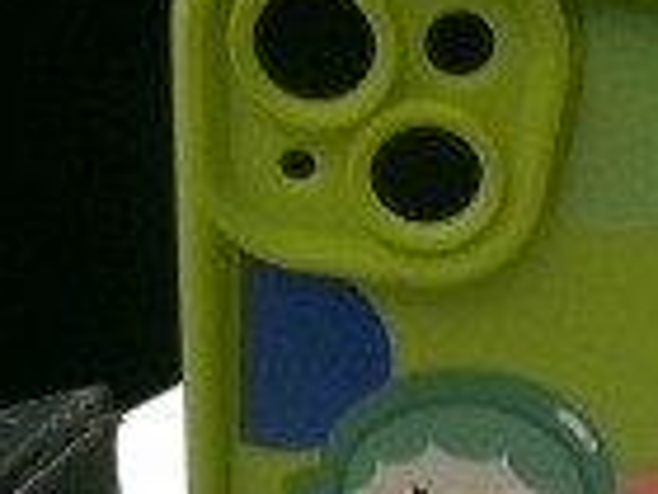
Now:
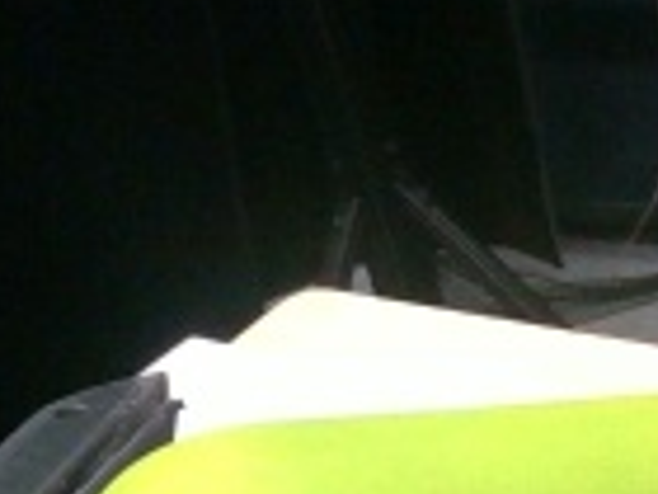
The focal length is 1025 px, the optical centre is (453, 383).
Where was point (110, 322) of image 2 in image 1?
hidden
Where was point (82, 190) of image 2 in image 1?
hidden
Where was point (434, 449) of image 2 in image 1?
moved
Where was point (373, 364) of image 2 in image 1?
out of view
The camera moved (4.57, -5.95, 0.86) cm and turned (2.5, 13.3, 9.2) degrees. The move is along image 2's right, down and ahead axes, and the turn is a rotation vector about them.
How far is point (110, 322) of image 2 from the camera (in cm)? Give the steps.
In image 1: hidden, so can't triangulate
Depth by eye: about 131.4 cm
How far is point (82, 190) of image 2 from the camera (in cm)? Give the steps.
In image 1: hidden, so can't triangulate
Depth by eye: about 124.2 cm
